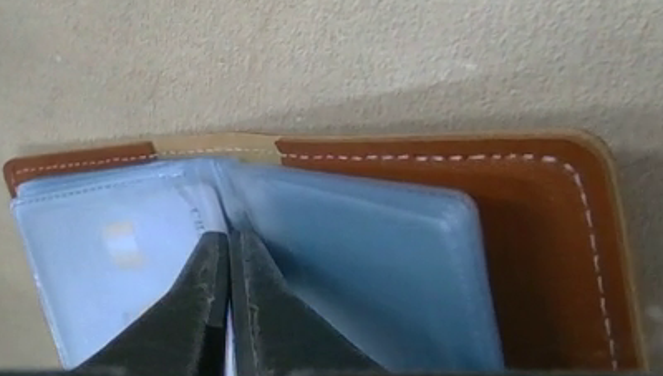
**Distance of point (388, 249) from the lens (m)? No need to be exact.**
Roughly 0.12 meters.

**Check which of point (106, 229) and point (438, 355) is farther from the camera.**
I'd go with point (106, 229).

**Which has more distance from the camera: point (566, 149) or point (247, 221)?**
Point (247, 221) is deeper.

**Say the depth of point (133, 272). Measure in m. No need to be exact.**
Its depth is about 0.16 meters.

**Please tell me the depth of point (145, 128) as seen from the camera. Measure in m. No need to be exact.**
It's 0.16 meters away.

